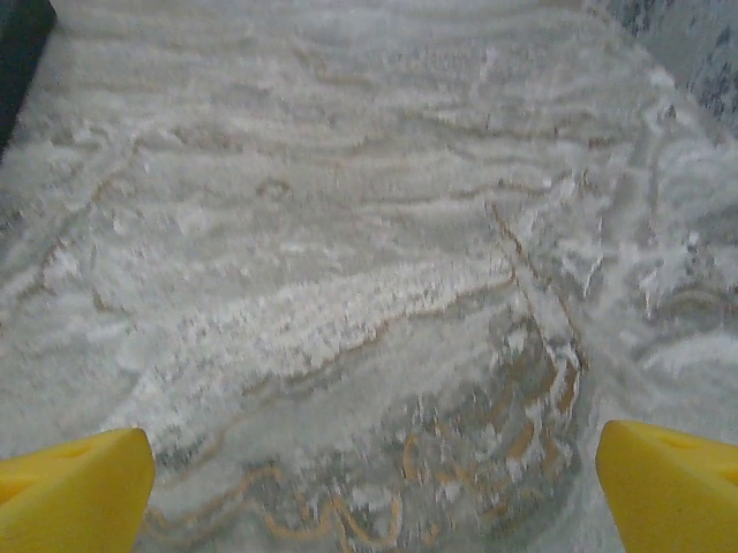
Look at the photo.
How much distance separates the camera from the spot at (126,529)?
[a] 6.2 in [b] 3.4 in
b

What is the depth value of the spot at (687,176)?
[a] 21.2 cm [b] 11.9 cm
a

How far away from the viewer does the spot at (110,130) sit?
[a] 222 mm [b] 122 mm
a

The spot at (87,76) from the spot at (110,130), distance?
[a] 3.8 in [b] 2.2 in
b

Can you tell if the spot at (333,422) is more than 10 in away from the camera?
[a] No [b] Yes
a

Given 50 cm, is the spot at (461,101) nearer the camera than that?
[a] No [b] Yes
b

